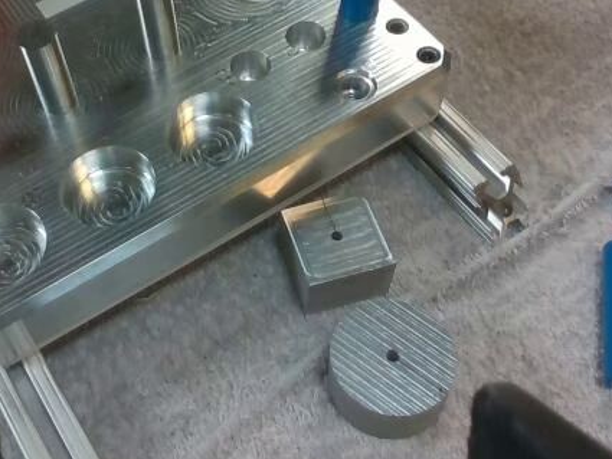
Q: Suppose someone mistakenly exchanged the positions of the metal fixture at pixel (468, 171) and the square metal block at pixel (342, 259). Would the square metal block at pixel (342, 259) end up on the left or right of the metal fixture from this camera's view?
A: right
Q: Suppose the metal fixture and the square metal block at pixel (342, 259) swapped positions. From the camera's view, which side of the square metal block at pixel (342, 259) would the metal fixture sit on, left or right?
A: left
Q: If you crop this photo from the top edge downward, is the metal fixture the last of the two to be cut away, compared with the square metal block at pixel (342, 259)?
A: no
